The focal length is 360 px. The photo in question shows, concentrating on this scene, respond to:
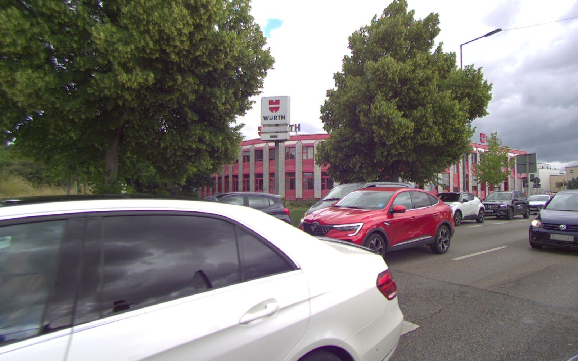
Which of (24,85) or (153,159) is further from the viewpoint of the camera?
(153,159)

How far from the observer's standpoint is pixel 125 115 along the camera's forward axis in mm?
10237

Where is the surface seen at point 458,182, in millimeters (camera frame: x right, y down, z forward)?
(20648, 279, 43352)

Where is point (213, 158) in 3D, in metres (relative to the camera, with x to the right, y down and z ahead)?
(-2.72, -0.78, 12.94)

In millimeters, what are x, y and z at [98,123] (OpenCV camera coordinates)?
(-5952, -1721, 11271)

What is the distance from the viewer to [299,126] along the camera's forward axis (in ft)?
136

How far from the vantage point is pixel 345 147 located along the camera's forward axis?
18886mm

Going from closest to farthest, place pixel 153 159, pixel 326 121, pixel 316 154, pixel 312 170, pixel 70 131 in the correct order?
pixel 70 131, pixel 153 159, pixel 316 154, pixel 326 121, pixel 312 170

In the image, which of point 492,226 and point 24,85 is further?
point 492,226

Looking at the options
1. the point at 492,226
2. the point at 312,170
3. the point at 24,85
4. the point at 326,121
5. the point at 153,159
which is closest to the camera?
the point at 24,85

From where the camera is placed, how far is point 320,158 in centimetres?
2079

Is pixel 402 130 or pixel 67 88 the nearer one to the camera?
pixel 67 88

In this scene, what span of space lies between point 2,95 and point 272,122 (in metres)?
18.5

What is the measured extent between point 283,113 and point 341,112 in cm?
762

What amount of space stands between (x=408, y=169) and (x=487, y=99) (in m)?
5.99

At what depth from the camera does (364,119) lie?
1712 cm

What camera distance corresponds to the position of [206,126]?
12.0 meters

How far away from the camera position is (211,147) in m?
12.6

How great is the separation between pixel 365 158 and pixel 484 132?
38.3 meters

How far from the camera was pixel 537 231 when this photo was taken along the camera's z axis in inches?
358

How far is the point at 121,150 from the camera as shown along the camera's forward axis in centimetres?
1259

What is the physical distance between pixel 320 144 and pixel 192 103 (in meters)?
10.9

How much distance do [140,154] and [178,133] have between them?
3396 mm
